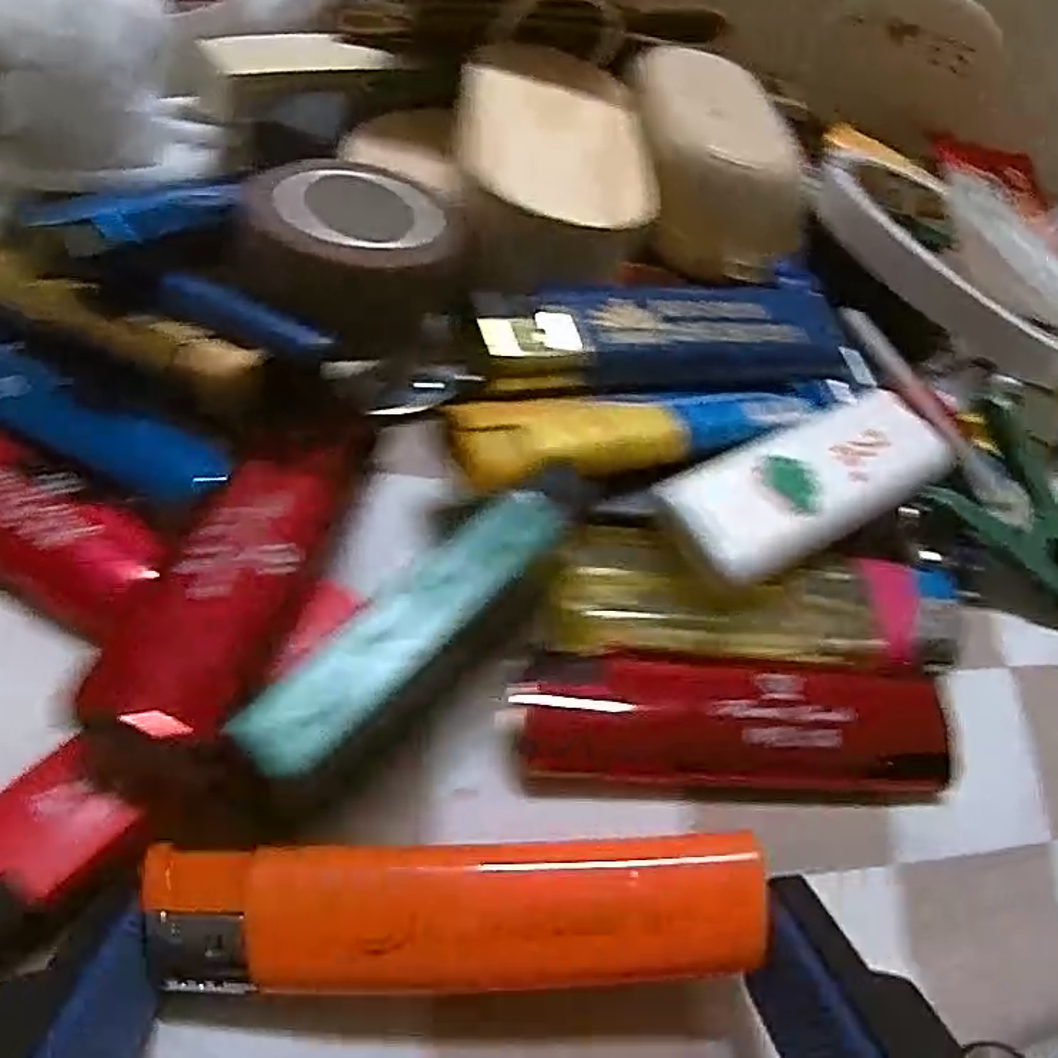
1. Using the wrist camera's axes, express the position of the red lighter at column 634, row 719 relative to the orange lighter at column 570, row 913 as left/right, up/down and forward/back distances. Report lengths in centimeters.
right: 1.3, then up: 2.2, then forward: 2.7
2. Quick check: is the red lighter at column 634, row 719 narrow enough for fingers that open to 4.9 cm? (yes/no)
Yes
